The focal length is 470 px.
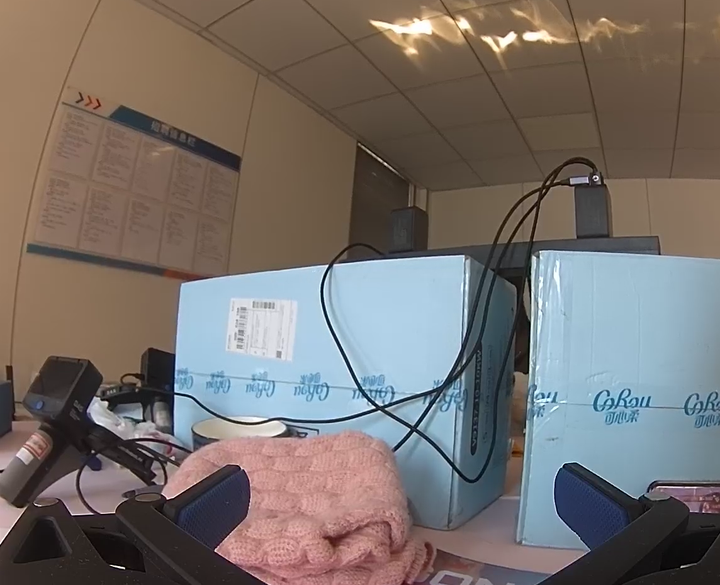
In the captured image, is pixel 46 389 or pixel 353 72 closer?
pixel 46 389

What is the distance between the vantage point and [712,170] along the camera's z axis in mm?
3113

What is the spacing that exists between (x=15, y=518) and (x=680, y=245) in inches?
170.97

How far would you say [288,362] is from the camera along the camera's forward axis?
577 millimetres

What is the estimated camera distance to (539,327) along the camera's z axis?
407mm

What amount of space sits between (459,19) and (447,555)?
253.2cm

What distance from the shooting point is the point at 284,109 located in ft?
9.871

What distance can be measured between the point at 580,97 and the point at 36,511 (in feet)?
10.844

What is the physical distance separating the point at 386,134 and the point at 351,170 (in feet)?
1.300

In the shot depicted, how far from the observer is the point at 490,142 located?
139.62 inches

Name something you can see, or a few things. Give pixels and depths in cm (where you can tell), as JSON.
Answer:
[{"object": "bowl", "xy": [238, 427]}, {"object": "pink knitted garment", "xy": [314, 506], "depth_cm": 30.9}]

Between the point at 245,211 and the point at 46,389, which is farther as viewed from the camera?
the point at 245,211

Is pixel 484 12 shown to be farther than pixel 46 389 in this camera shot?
Yes

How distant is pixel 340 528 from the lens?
26.5 cm

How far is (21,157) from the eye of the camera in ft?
5.153

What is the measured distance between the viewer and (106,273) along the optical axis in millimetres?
1962

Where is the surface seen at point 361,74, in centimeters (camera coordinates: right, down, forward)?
(-1.6, -140.9, 280.7)

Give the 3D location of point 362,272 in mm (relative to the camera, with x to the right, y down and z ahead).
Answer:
(3, -23, 528)
